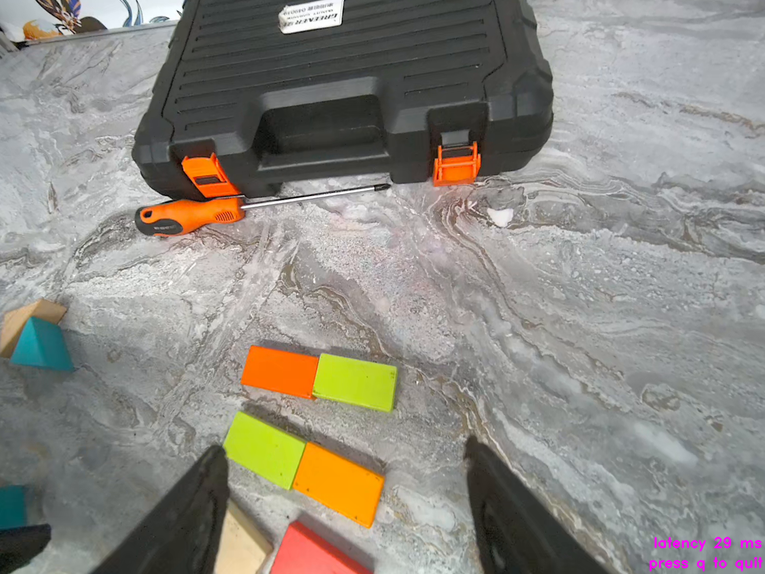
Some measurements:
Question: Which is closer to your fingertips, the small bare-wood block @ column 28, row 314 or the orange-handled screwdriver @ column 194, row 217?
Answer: Pretty sure it's the orange-handled screwdriver.

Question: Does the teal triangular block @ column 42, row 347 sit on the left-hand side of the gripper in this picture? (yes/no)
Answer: yes

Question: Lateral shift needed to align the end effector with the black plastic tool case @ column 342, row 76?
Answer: About 0.9 cm to the left, I think.

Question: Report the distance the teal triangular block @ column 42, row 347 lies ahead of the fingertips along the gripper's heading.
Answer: Roughly 18.5 cm.

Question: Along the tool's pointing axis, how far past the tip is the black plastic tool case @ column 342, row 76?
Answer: Close to 27.1 cm.

